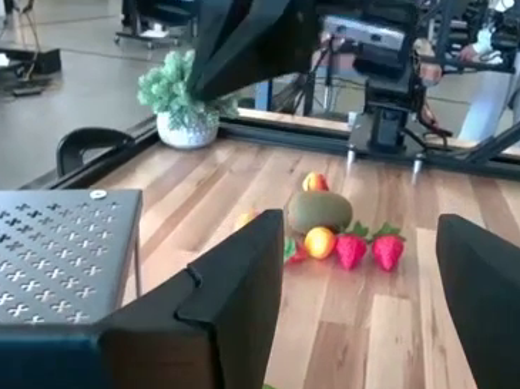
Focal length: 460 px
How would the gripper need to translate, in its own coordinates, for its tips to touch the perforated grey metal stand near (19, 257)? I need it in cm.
left: 15.7cm; down: 6.5cm; forward: 9.6cm
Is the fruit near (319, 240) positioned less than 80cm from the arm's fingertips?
yep
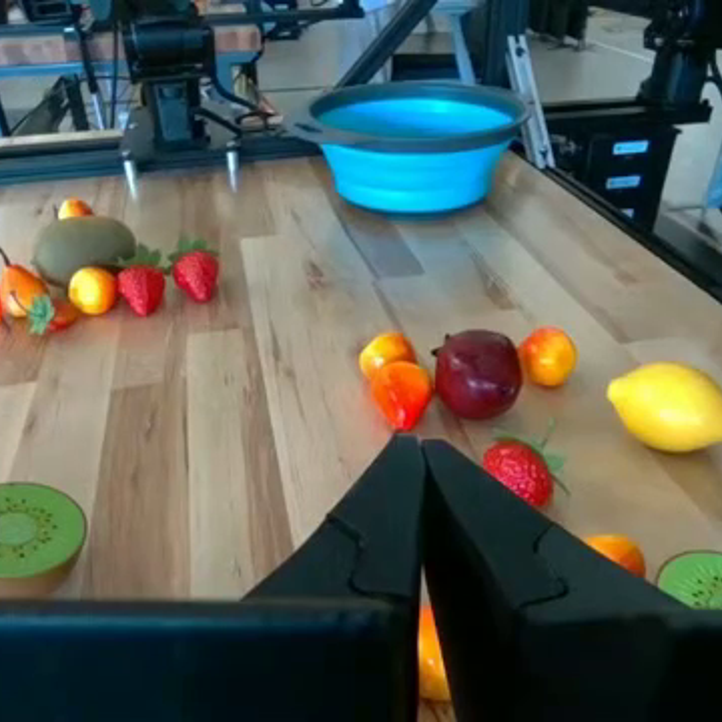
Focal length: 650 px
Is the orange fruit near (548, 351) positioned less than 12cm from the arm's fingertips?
nope
